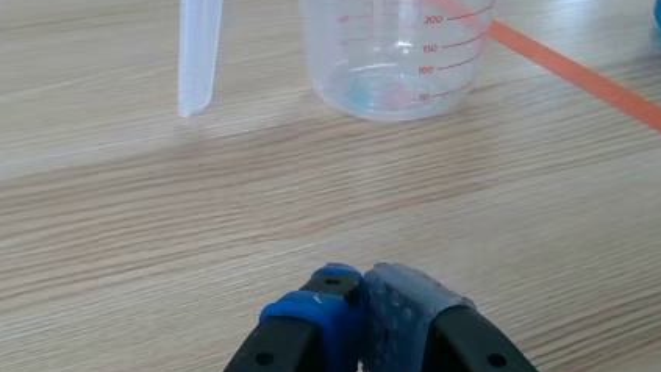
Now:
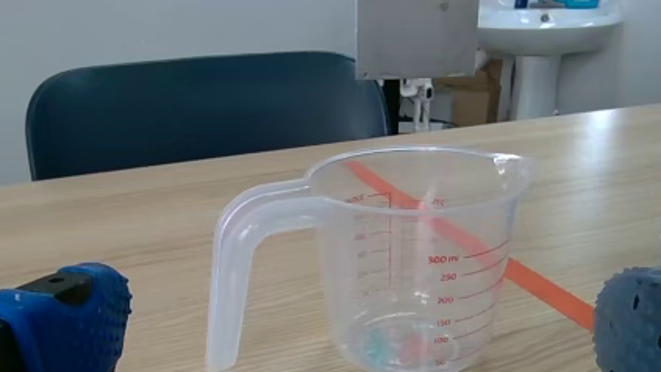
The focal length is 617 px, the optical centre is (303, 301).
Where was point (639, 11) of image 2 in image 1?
out of view
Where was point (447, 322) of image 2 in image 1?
[433, 52]
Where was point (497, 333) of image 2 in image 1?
[480, 85]
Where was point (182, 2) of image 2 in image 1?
out of view
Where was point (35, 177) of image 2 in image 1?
out of view
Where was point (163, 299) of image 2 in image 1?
[127, 56]
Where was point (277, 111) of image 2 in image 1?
out of view
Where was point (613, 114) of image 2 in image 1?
out of view
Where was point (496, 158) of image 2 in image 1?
out of view
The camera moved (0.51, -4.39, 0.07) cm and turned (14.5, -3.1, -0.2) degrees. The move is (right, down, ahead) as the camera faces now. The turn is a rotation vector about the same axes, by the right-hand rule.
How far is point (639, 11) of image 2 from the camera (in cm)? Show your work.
Same point in image 1: out of view, so can't triangulate
Depth by eye ≈ 227.3 cm
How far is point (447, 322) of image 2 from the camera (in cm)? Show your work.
Same point in image 1: (433, 52)
Lens distortion: small
Without the rotation = (433, 52) rotated by (-14.5, 3.1, 0.2) degrees = (459, 219)
Disparity in y = 219 − 322 = -103 px
Pixels from centre = 219 − 301 = -82 px
Depth = (focal length × move down − pixels from centre × move ahead) / disparity = (617 × (-4.39) − (-82) × 0.07) / (-103) = (-2708.63 − (-5.74)) / (-103) = -2702.89 / (-103) = 26.2 cm
